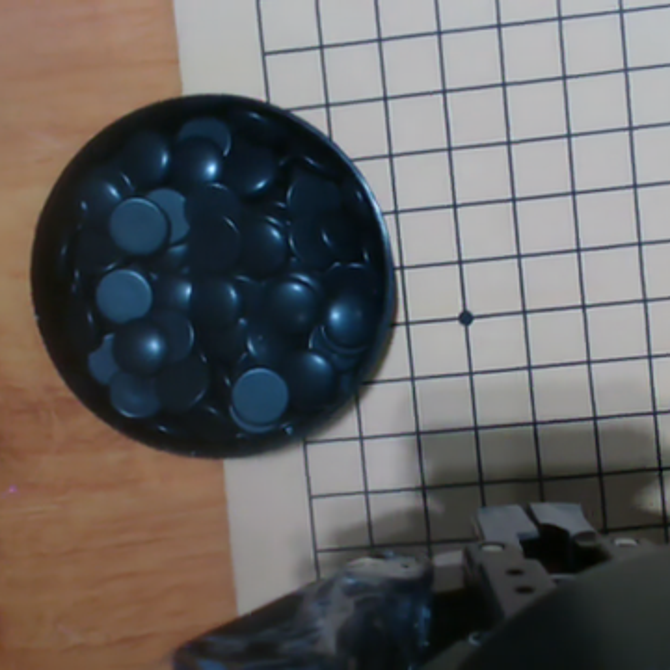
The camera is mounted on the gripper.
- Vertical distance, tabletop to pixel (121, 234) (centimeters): 4.0
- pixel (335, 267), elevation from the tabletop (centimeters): 3.9
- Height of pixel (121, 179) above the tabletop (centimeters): 3.8
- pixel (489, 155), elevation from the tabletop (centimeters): 0.0
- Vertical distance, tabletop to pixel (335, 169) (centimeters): 4.1
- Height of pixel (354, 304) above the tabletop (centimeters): 3.9
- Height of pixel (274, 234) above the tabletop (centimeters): 3.9
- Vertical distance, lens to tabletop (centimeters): 34.2
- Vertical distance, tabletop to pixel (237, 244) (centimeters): 3.8
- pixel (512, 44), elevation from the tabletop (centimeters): 0.0
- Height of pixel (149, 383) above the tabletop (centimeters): 3.8
